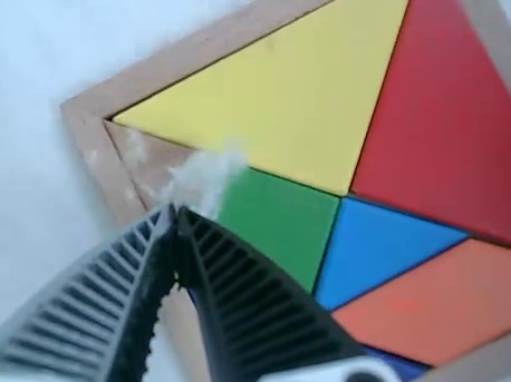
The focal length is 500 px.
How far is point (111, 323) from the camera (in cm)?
8.9
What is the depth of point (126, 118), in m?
0.146
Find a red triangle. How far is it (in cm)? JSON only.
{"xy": [440, 110], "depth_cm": 13.6}
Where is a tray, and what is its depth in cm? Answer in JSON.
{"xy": [250, 28], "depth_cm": 14.3}
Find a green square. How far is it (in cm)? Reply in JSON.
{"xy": [277, 215], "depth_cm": 13.9}
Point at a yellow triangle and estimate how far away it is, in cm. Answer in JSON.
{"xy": [296, 87], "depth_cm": 14.1}
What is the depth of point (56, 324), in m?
0.089
